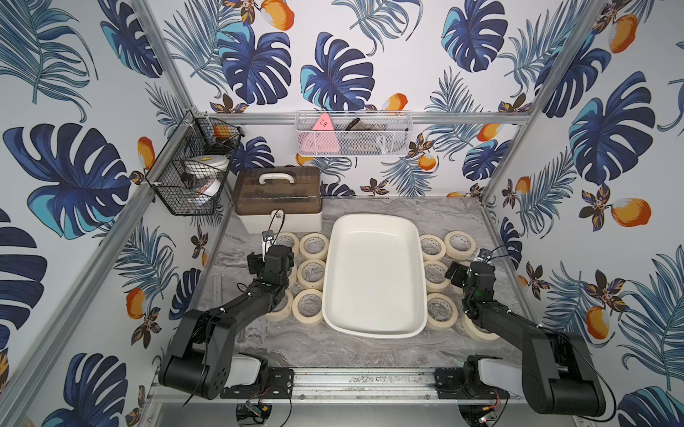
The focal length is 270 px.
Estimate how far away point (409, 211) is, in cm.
119.0
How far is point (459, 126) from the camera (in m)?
0.993
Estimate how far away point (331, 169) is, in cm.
115.2
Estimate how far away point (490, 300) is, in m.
0.700
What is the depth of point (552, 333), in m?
0.481
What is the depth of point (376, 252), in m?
1.028
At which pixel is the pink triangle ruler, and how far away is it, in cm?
(322, 140), 88.6 cm
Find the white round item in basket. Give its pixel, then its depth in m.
(204, 166), 0.804 m
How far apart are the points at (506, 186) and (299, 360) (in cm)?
104.4
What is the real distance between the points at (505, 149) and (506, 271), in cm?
48.4
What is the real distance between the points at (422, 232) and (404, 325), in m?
0.414
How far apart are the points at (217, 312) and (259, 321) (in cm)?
41.5
